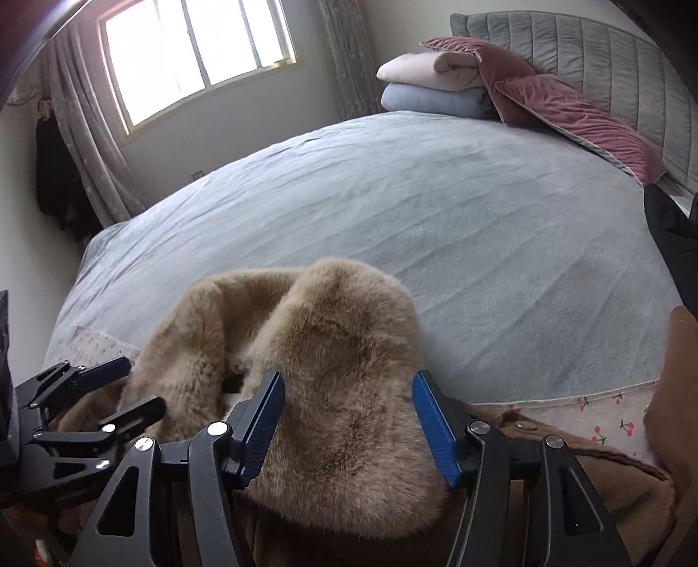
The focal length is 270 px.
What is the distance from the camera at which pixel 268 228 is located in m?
0.399

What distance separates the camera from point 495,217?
32.5 cm

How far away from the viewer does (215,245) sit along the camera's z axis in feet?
1.303

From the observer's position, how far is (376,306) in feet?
0.458

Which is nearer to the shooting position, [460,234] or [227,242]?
[460,234]

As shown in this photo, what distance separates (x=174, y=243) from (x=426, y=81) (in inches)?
40.53

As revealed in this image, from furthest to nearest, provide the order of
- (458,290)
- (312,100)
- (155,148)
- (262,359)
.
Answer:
(312,100), (155,148), (458,290), (262,359)

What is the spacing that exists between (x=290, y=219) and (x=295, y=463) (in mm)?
375

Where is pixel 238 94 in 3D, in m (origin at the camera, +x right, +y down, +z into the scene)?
(-0.780, -1.450, 1.311)

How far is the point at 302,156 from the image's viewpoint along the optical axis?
2.205 feet

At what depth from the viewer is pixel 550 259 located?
0.256m

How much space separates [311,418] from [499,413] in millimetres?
122

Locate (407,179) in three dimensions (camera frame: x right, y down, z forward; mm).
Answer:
(100, -226, 444)

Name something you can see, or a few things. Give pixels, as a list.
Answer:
- pink pillow [567, 114]
- headboard [610, 61]

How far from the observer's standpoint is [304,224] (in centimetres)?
38.6

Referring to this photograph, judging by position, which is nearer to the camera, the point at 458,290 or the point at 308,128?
the point at 458,290

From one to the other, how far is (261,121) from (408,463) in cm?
206.9

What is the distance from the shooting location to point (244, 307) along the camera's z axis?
0.571 ft
